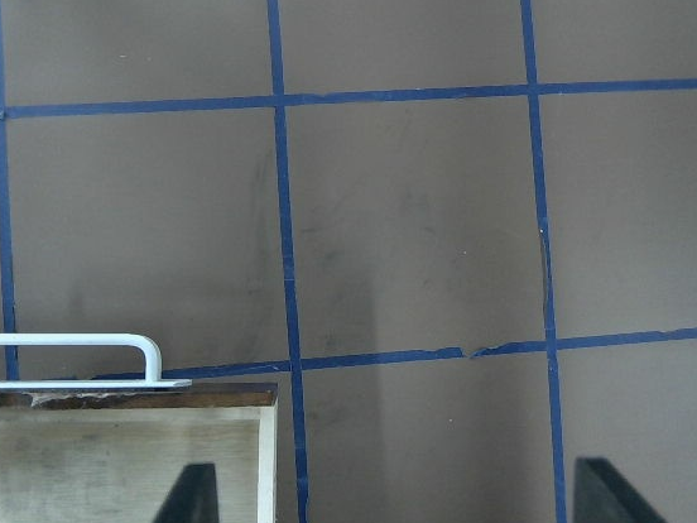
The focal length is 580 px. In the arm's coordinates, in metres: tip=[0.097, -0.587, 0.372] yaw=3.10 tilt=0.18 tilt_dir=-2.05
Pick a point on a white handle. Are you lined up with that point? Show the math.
White handle: at (135, 340)
Spot straight below the gripper: (332, 350)
Gap right in the picture ≈ -0.131 m
Gap up in the picture ≈ 0.023 m
Picture right, in the arm's axes = (cos(yaw), sin(yaw)) = (cos(3.10), sin(3.10)) = (-0.999, 0.042)
Picture up, in the arm's axes = (-sin(yaw), cos(yaw)) = (-0.042, -0.999)
Move = gap right × picture right + gap up × picture up = -0.131 × (-0.999, 0.042) + 0.023 × (-0.042, -0.999) = (0.130, -0.028) m
Target = tip + move = (0.097, -0.587) + (0.130, -0.028) = (0.227, -0.615) m
Distance to move = √(0.130² + (-0.028)²) = 0.133 m
Lined up (within 0.02 m)? 0.133 ≥ 0.02, so no
